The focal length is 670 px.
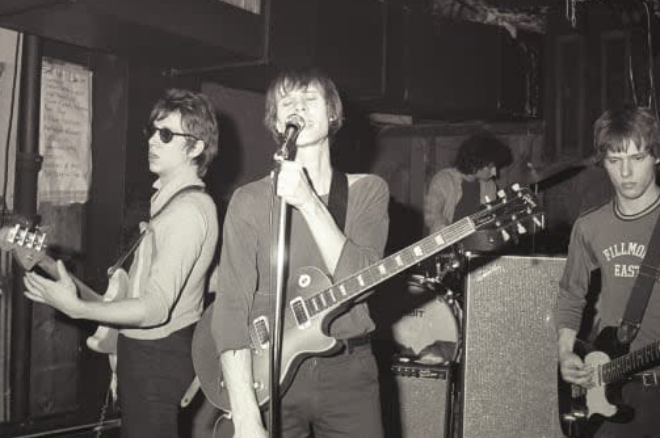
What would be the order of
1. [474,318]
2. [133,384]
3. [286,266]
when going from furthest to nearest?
[474,318]
[133,384]
[286,266]

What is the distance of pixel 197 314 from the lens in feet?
9.51

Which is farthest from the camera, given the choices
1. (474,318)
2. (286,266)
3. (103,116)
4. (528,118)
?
(528,118)

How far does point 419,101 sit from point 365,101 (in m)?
0.53

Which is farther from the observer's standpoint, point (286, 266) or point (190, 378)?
point (190, 378)

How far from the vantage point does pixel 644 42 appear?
21.5 ft

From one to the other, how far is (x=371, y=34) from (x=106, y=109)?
2114mm

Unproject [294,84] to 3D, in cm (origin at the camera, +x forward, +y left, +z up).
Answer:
(224, 12, 45)

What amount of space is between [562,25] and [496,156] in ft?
4.95

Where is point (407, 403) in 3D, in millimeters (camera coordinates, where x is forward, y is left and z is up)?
(3748, -429, -1023)

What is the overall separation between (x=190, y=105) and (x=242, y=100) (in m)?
2.35

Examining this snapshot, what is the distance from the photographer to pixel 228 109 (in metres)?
5.21

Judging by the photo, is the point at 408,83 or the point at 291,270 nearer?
the point at 291,270

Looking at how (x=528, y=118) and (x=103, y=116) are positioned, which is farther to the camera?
(x=528, y=118)

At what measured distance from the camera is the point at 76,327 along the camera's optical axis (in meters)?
4.12

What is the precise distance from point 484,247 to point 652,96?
4332 mm

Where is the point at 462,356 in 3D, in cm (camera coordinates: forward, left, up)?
(354, -69, -72)

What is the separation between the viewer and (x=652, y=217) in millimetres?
2761

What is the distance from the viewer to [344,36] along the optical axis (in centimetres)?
491

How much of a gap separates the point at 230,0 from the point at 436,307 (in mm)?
2272

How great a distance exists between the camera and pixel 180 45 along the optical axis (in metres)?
3.75

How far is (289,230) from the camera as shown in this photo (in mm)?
2149

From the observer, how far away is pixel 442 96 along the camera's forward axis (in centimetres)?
599
